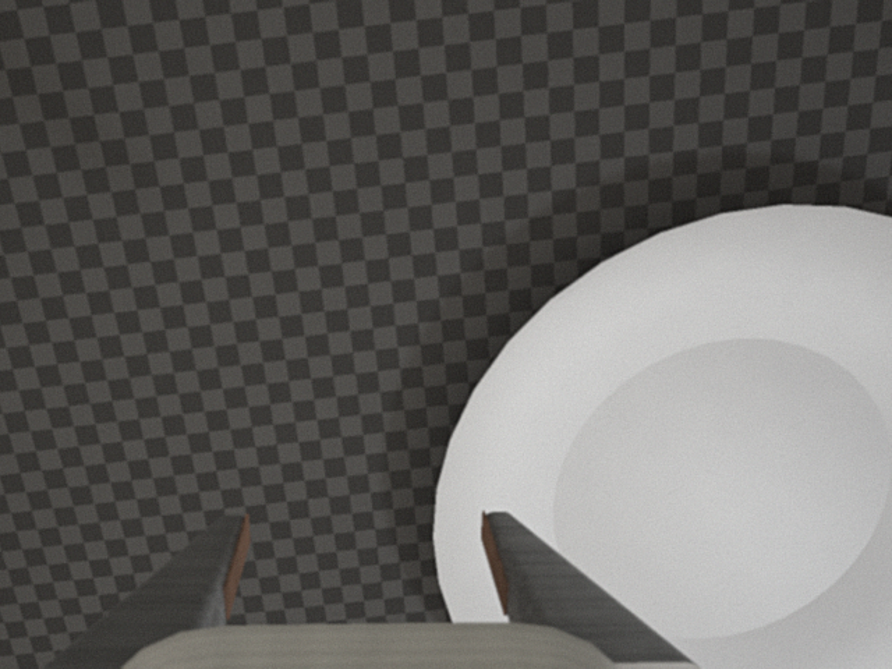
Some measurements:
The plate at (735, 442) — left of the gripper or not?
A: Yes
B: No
B
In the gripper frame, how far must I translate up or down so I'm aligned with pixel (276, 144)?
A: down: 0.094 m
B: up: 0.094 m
B
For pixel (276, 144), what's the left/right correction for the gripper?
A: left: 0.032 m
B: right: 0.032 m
A
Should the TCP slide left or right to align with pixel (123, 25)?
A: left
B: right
A
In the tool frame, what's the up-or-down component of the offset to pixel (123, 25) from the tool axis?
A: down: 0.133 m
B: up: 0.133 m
B
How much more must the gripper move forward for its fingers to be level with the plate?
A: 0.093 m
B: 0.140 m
A
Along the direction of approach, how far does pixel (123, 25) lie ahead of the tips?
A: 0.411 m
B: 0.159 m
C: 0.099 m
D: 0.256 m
C
